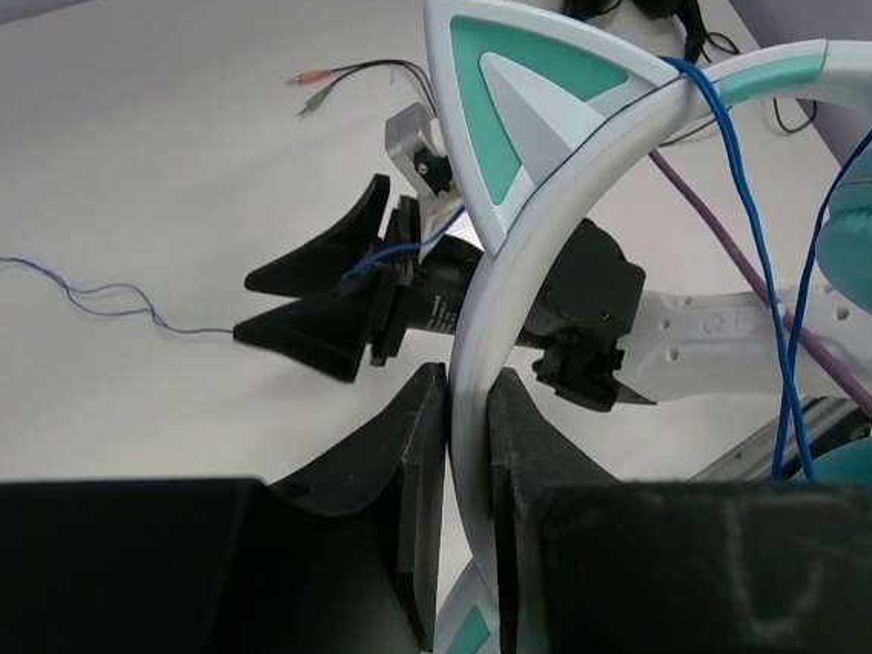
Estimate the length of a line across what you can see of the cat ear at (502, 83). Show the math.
Physical size ~ 4.0 cm
Endpoints: (426, 7), (571, 152)
Size in the image = sqrt((571 - 426)**2 + (152 - 7)**2) = 205 px
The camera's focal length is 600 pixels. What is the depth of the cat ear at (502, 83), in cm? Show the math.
Distance = focal length * physical size / size in the image = 600 * 4.0 / 205 = 11.7 cm
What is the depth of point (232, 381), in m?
0.52
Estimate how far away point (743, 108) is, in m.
0.72
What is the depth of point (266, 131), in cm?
58.7
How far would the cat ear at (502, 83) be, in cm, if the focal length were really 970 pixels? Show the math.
Distance = focal length * physical size / size in the image = 970 * 4.0 / 205 = 18.9 cm
